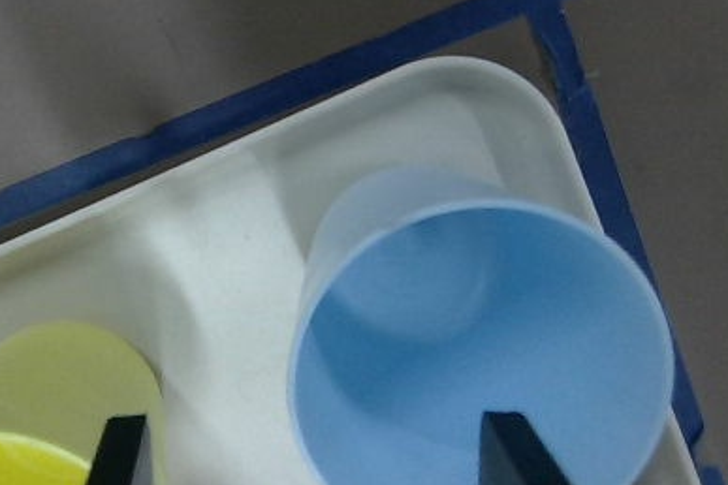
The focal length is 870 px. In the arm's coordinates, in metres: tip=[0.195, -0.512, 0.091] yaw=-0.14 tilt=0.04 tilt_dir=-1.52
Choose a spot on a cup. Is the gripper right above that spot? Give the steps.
Cup: pixel (459, 297)
Where the gripper would land: (303, 395)
Gap right in the image ≈ 0.050 m
Gap up in the image ≈ -0.003 m
Image right, in the arm's axes = (cos(yaw), sin(yaw)) = (cos(-0.14), sin(-0.14)) = (0.990, -0.140)
Image up, in the arm's axes = (-sin(yaw), cos(yaw)) = (0.140, 0.990)
Move = gap right × image right + gap up × image up = 0.050 × (0.990, -0.140) + (-0.003) × (0.140, 0.990) = (0.049, -0.010) m
Target = tip + move = (0.195, -0.512) + (0.049, -0.010) = (0.244, -0.522) m
Length of the move = √(0.049² + (-0.010)²) = 0.050 m
Lined up (within 0.02 m)? 0.050 ≥ 0.02, so no
